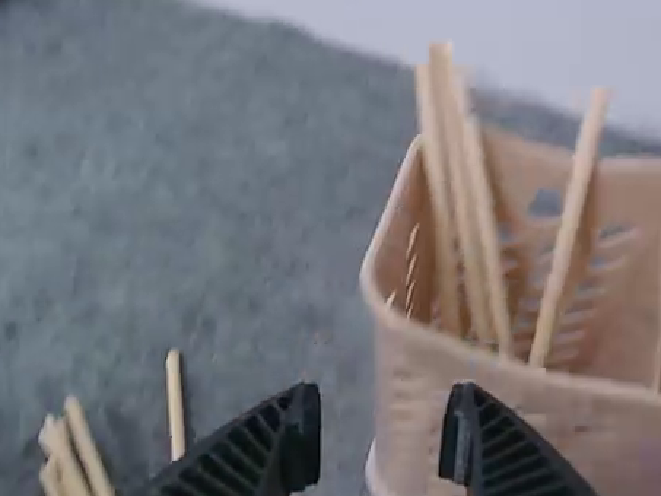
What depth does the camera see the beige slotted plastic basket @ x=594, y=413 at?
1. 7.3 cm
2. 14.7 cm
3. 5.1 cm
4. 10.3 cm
2. 14.7 cm

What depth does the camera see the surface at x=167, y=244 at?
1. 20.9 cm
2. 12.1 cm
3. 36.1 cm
3. 36.1 cm

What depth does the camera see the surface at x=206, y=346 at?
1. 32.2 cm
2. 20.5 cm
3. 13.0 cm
1. 32.2 cm

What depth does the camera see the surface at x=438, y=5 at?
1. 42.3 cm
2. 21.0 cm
1. 42.3 cm

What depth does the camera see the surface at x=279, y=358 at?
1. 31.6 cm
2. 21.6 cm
1. 31.6 cm

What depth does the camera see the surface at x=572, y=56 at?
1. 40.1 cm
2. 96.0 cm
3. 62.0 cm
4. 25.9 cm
1. 40.1 cm

